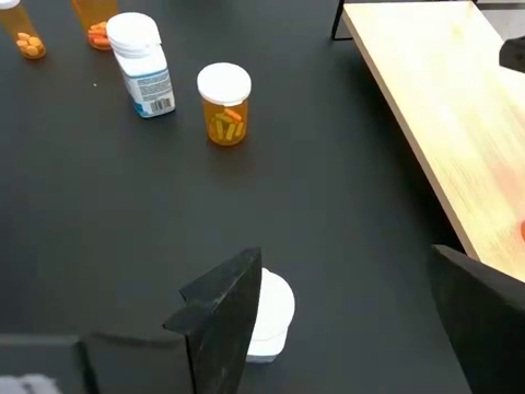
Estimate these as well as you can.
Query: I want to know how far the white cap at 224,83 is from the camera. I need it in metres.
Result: roughly 0.304 m
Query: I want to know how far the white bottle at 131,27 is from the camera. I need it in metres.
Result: roughly 0.291 m
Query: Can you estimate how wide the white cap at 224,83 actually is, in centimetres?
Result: roughly 4.4 cm
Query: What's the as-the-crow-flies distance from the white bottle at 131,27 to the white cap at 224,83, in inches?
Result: roughly 3.4 in
